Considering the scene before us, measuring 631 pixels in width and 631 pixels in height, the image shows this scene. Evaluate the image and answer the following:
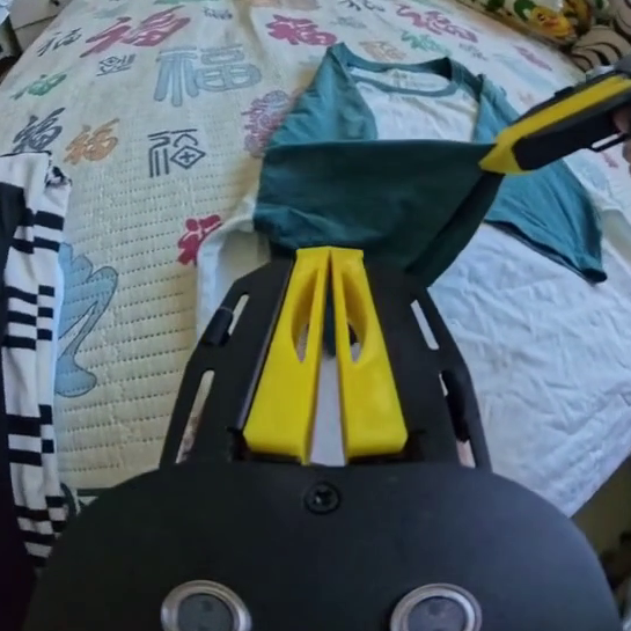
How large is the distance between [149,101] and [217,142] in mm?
130

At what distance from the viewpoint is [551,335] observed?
263 millimetres

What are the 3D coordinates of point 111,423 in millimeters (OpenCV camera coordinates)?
(-143, 83, 205)

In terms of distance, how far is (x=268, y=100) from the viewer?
0.339 meters

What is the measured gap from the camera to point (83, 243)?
24.8 cm

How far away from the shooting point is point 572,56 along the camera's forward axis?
0.677 meters

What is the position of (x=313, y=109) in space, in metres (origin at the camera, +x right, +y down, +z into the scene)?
(-0.005, -0.227, 0.314)

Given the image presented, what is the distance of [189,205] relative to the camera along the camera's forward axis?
27.2 cm

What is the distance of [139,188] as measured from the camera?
0.272 metres

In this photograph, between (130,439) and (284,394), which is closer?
(284,394)

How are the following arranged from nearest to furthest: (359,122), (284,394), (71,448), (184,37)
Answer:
1. (284,394)
2. (71,448)
3. (359,122)
4. (184,37)

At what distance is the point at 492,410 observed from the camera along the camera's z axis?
0.235m

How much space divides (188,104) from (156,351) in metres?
0.295

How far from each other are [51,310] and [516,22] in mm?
1444

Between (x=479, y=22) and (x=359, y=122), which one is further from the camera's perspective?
(x=479, y=22)

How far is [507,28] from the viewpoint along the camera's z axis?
0.681 meters

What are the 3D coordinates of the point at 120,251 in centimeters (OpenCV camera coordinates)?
(-16.8, -4.7, 24.9)

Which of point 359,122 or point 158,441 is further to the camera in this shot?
point 359,122

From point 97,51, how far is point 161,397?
0.580 metres

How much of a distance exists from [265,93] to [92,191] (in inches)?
9.55

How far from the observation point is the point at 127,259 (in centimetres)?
24.8

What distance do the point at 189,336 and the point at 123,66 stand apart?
43.8 cm

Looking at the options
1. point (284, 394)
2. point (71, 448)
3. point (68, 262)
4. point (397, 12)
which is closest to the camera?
point (284, 394)
